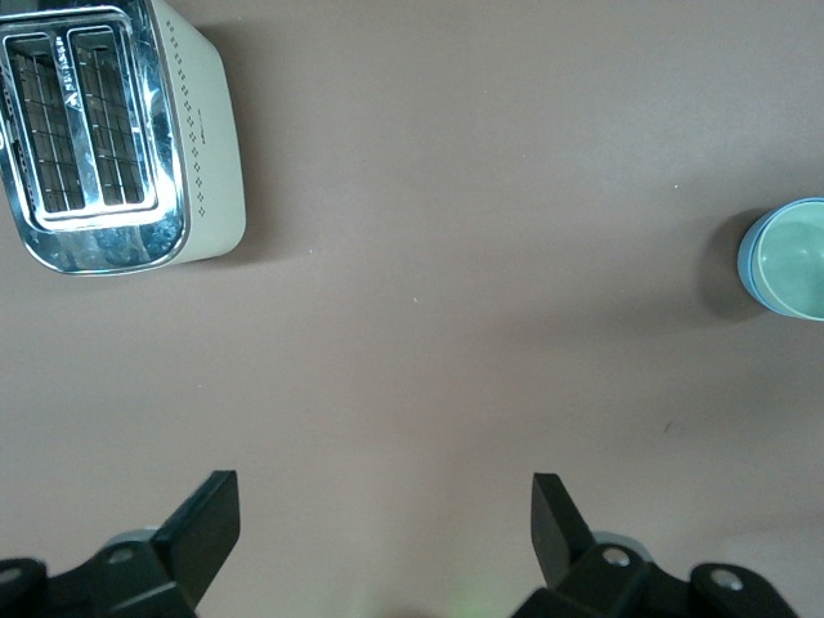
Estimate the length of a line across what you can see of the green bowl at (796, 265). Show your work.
Actual span: about 12.1 cm
Edges: (780, 207), (780, 314)
Apparent span = 314 - 207 = 107 px
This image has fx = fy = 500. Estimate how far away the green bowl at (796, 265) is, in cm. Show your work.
Distance from the camera = focal length * actual span / apparent span = 500 * 12.1 / 107 = 56.5 cm
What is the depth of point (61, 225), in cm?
43.4
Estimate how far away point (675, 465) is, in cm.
65.7
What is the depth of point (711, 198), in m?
0.594
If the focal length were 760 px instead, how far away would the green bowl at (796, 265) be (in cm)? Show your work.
Distance from the camera = focal length * actual span / apparent span = 760 * 12.1 / 107 = 85.9 cm
